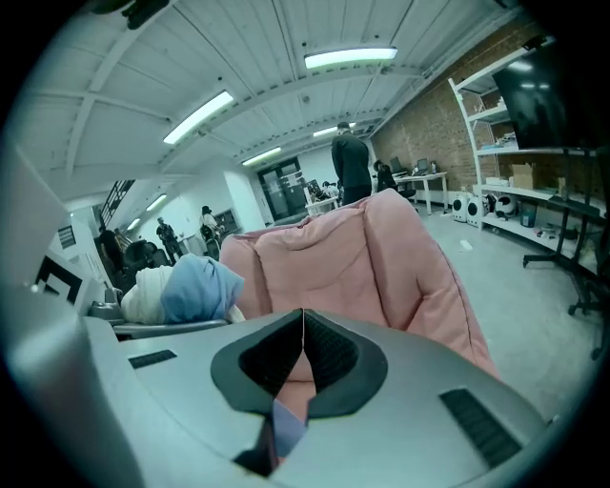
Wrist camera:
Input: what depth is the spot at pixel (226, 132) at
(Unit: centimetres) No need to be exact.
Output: 249 centimetres
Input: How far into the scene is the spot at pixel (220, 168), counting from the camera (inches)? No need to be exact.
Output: 130 inches
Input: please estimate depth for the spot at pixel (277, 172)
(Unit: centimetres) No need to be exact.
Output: 454 centimetres
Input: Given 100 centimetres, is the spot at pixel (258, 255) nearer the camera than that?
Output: yes
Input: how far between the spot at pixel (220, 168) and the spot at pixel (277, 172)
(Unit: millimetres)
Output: 1863 millimetres
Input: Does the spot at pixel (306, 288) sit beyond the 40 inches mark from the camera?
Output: no
